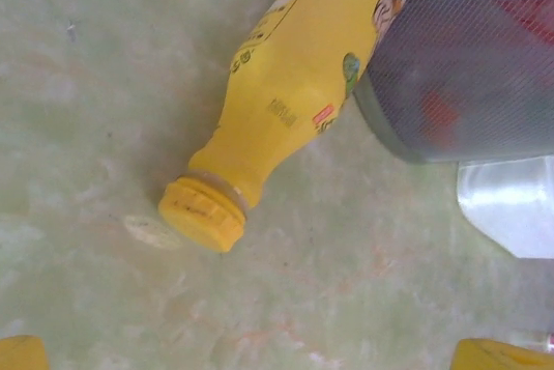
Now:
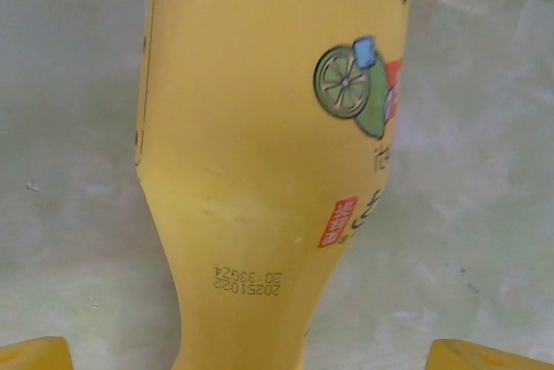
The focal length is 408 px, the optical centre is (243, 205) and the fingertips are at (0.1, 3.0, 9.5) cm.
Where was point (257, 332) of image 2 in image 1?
[269, 141]
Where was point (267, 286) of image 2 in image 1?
[288, 121]
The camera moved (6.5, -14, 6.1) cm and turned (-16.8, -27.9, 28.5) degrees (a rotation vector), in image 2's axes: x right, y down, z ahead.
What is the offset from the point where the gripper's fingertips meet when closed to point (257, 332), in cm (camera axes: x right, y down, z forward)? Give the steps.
Match in image 1: (269, 141)
Lens distortion: small
With the camera's turn undone = (269, 141) rotated by (16.8, 27.9, -28.5) degrees = (419, -73)
Parallax in y = -73 - 332 = -405 px
Pixels from centre = -73 - 205 = -278 px
Depth = (focal length * move down - pixels from centre * move ahead) / parallax = (408 * (-14) - (-278) * 6.1) / (-405) = (-5712 - (-1695.8)) / (-405) = -4016.2 / (-405) = 9.9 cm
Right of the camera = (x - centre x) * depth / focal length = (257 - 243) * 9.9 / 408 = 0.3 cm
Down from the camera = (y - centre y) * depth / focal length = (332 - 205) * 9.9 / 408 = 3.1 cm
From the fingertips = (right, down, depth) - fingertips = (0.3, 3.1, 9.9) - (0.1, 3.0, 9.5) = (0.2, 0.1, 0.4) cm
Is that point where the fingertips would close? yes
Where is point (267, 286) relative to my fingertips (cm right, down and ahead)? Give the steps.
Match in image 1: (288, 121)
Lens distortion: small
With the camera's turn undone = (288, 121) rotated by (16.8, 27.9, -28.5) degrees = (431, -116)
Parallax in y = -116 - 286 = -402 px
Pixels from centre = -116 - 205 = -321 px
Depth = (focal length * move down - pixels from centre * move ahead) / parallax = (408 * (-14) - (-321) * 6.1) / (-402) = (-5712 - (-1958.1)) / (-402) = -3753.9 / (-402) = 9.3 cm
Right of the camera = (x - centre x) * depth / focal length = (267 - 243) * 9.3 / 408 = 0.5 cm
Down from the camera = (y - centre y) * depth / focal length = (286 - 205) * 9.3 / 408 = 1.8 cm
From the fingertips = (right, down, depth) - fingertips = (0.5, 1.8, 9.3) - (0.1, 3.0, 9.5) = (0.4, -1.2, -0.2) cm
Is that point where the fingertips would close? maybe
